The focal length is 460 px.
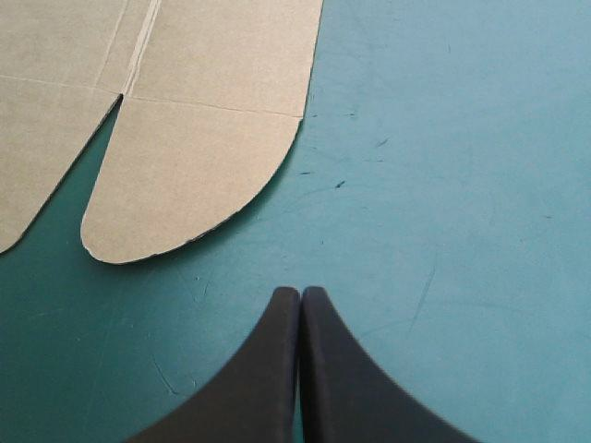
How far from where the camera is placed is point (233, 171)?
9.12 inches

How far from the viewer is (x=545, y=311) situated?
20.4 centimetres

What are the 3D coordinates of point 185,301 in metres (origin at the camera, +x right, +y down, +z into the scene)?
(-0.050, 0.047, 0.211)

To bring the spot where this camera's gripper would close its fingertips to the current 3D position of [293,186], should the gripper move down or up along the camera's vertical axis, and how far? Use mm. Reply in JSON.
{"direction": "up", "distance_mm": 39}

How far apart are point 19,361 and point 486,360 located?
204 mm

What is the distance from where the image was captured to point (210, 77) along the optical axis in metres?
0.253

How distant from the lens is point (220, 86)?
0.821 ft

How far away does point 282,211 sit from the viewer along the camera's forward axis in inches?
8.85

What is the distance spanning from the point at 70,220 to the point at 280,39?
14.8 centimetres

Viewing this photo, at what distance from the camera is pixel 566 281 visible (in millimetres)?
208

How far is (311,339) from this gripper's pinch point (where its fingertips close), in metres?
0.031

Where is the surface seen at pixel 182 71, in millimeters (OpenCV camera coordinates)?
(-62, -71, 254)

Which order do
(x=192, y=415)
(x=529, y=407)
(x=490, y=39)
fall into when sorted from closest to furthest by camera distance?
1. (x=192, y=415)
2. (x=529, y=407)
3. (x=490, y=39)

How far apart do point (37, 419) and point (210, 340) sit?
0.078 m

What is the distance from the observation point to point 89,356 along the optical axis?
20.3 centimetres

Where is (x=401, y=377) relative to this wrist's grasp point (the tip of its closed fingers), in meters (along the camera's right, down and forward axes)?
(0.044, 0.043, 0.074)

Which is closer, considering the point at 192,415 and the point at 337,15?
the point at 192,415

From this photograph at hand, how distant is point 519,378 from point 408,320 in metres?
0.050

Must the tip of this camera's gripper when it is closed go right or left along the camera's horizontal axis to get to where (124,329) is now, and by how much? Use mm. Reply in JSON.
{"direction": "left", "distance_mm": 78}

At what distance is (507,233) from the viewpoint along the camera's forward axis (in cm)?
21.7

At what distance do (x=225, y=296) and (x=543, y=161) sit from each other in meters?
0.170

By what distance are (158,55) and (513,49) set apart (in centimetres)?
19.8

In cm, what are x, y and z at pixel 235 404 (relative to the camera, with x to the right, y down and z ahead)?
(-0.9, 3.0, 6.8)

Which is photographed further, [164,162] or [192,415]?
[164,162]

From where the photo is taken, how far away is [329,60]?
255mm

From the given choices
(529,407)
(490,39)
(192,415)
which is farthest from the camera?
(490,39)
